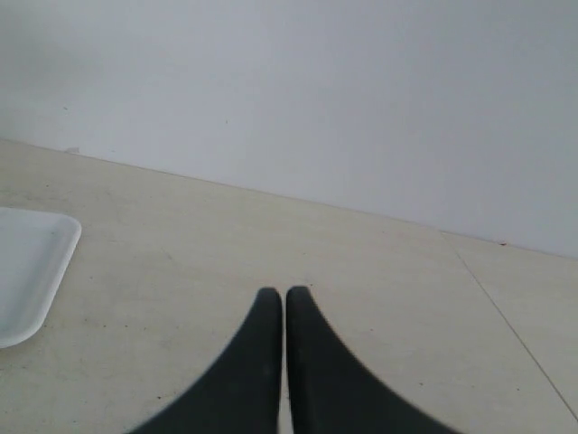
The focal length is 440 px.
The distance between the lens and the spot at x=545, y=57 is 60.8 cm.
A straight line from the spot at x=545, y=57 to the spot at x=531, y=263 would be 32.6 cm long.
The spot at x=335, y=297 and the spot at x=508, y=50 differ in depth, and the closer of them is the spot at x=335, y=297.
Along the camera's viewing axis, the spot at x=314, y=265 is 55.2 cm out.
